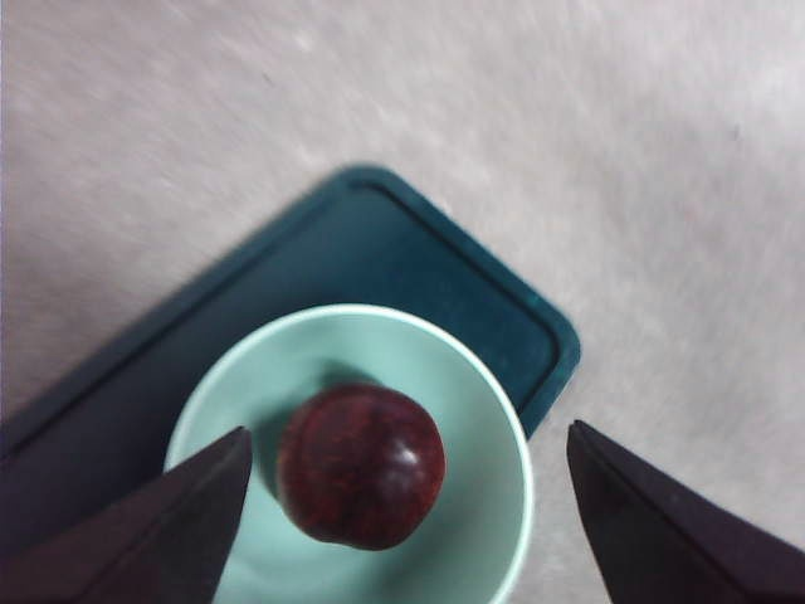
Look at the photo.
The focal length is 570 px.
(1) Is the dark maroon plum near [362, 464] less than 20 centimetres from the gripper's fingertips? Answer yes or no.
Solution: yes
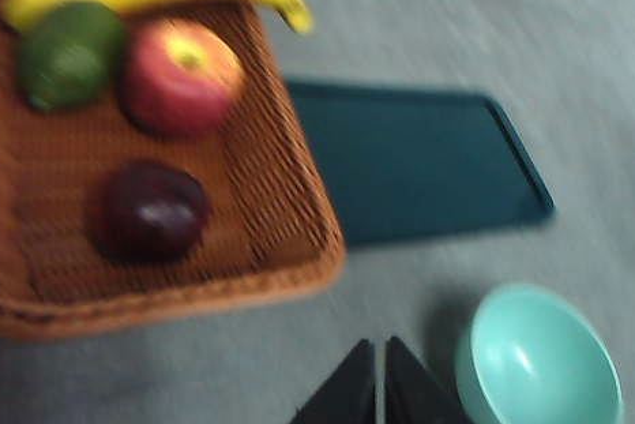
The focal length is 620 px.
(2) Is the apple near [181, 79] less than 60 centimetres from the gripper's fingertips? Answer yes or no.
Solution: yes
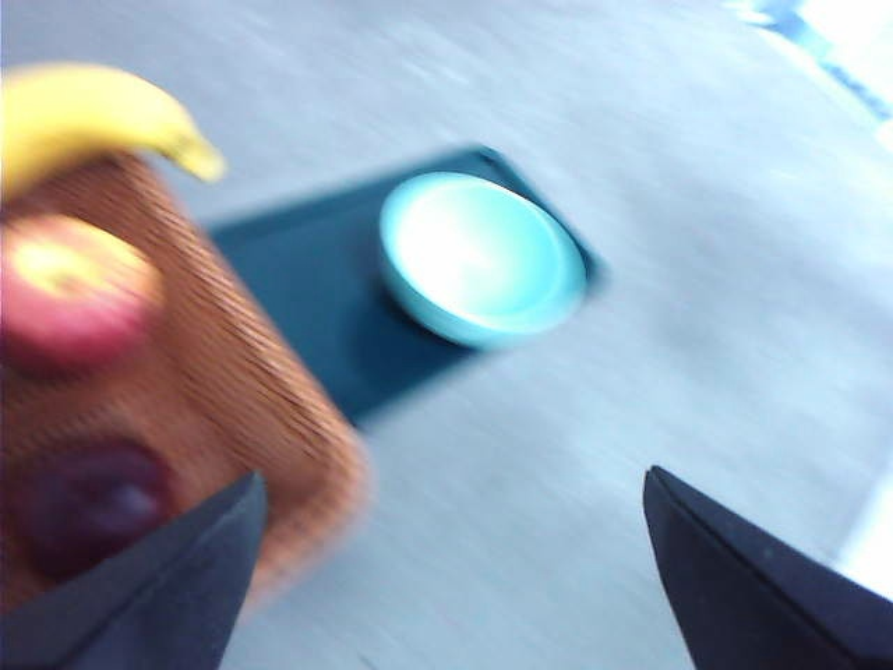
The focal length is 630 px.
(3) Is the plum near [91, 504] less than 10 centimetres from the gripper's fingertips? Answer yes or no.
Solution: no
